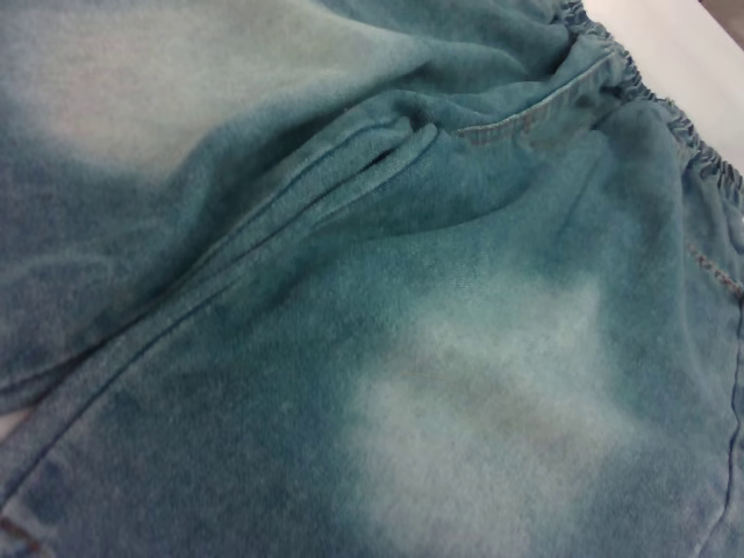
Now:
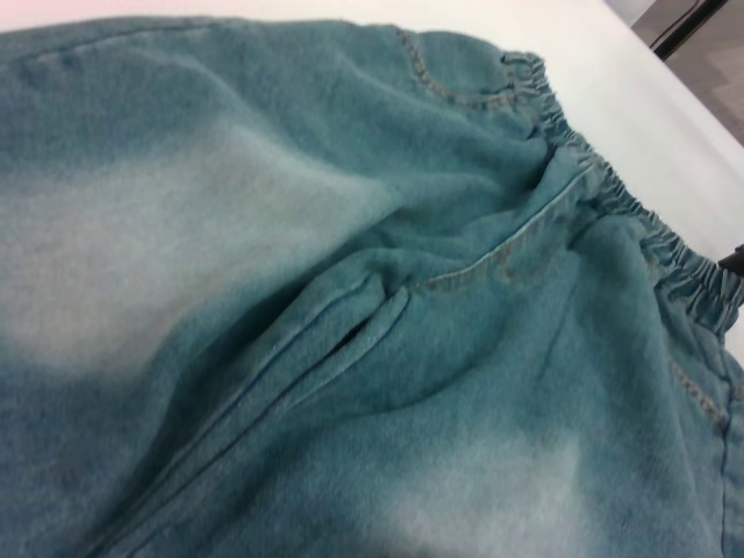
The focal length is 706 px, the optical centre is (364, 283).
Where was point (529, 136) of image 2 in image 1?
[550, 22]
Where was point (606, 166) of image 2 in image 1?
[626, 55]
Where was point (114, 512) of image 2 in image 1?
[156, 282]
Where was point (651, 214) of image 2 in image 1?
[668, 101]
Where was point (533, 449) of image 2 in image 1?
[554, 290]
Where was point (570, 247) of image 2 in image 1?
[593, 128]
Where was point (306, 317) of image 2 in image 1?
[337, 137]
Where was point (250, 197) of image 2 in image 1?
[277, 37]
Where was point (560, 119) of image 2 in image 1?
[580, 9]
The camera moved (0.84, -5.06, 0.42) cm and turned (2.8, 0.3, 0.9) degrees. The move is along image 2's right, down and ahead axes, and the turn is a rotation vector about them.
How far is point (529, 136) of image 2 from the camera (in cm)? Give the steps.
Same point in image 1: (550, 22)
Lens distortion: small
With the camera's turn undone = (550, 22) rotated by (-2.8, -0.3, -0.9) degrees = (539, 58)
Shift in y = 58 - 136 = -78 px
Pixels from centre = 58 - 283 = -225 px
Depth = (focal length * move down - pixels from centre * move ahead) / shift = (706 * (-5.06) - (-225) * 0.42) / (-78) = (-3572.36 - (-94.5)) / (-78) = -3477.86 / (-78) = 44.6 cm
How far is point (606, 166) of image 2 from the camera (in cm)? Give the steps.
Same point in image 1: (626, 55)
Lens distortion: small
With the camera's turn undone = (626, 55) rotated by (-2.8, -0.3, -0.9) degrees = (615, 89)
Shift in y = 89 - 166 = -77 px
Pixels from centre = 89 - 283 = -194 px
Depth = (focal length * move down - pixels from centre * move ahead) / shift = (706 * (-5.06) - (-194) * 0.42) / (-77) = (-3572.36 - (-81.48)) / (-77) = -3490.88 / (-77) = 45.3 cm
